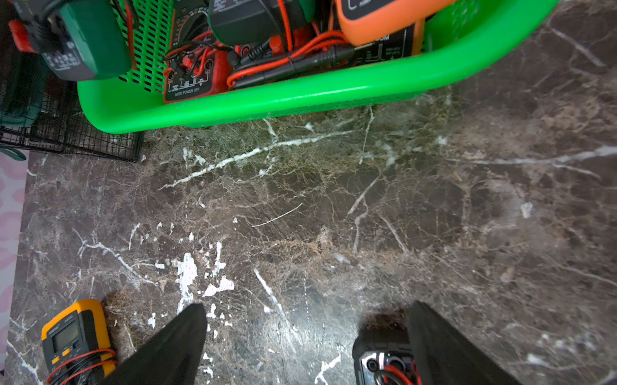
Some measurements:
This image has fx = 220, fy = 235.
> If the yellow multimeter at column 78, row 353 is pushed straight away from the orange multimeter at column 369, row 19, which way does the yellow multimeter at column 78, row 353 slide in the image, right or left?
left
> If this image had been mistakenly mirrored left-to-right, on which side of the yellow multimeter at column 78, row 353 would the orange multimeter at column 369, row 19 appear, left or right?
left
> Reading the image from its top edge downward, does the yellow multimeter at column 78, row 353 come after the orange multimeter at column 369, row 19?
yes
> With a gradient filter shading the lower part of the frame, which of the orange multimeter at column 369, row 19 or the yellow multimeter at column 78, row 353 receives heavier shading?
the yellow multimeter
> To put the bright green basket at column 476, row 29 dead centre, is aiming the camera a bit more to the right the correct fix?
yes
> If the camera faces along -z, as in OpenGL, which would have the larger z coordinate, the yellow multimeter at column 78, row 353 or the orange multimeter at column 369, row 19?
the orange multimeter
